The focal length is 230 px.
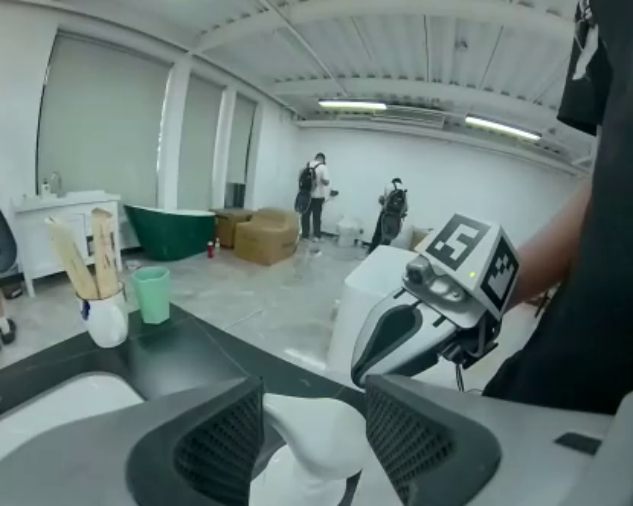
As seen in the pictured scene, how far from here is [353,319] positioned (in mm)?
1256

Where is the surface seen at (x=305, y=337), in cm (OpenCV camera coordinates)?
(-7.9, 64.5, 167.9)

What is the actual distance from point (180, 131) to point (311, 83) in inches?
87.17

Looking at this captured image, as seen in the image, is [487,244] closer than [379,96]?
Yes

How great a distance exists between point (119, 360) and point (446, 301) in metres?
0.445

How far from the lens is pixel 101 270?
0.920 feet

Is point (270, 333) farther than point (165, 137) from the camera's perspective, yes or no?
No

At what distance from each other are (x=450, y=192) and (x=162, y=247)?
436.0 cm

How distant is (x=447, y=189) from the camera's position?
3.613 m

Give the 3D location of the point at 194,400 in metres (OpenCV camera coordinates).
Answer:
(-0.048, 0.057, 0.073)

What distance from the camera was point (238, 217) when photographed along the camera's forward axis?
3169 millimetres

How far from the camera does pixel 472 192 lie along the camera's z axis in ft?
11.339

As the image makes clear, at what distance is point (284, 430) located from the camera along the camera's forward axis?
97 millimetres

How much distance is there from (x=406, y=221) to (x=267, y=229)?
97.73 inches

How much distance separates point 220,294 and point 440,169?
387.3 cm

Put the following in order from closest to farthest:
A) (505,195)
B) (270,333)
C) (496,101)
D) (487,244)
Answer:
1. (487,244)
2. (270,333)
3. (496,101)
4. (505,195)

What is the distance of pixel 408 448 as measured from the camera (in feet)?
0.242

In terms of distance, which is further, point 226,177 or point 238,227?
point 226,177

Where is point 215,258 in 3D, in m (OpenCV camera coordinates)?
(-1.336, 0.063, 2.901)

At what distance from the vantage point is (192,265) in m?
2.565

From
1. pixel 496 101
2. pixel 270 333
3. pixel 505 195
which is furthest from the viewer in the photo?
pixel 505 195

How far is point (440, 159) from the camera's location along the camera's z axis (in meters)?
3.594

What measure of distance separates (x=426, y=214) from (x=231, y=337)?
13.424 ft
